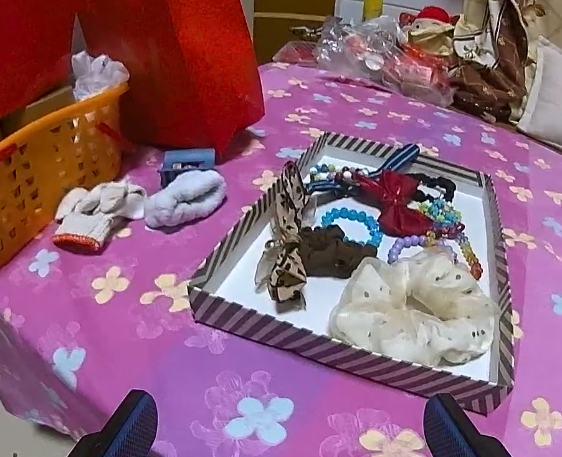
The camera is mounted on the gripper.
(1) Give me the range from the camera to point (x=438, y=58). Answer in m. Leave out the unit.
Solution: 0.998
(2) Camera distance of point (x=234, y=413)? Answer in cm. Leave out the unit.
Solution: 21.7
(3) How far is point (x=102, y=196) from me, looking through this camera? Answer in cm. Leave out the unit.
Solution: 36.1
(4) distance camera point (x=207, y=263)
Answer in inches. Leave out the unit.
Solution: 11.0
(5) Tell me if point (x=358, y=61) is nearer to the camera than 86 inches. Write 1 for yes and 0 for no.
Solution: 1
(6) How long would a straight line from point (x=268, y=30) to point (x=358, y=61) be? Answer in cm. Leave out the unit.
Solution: 56.9
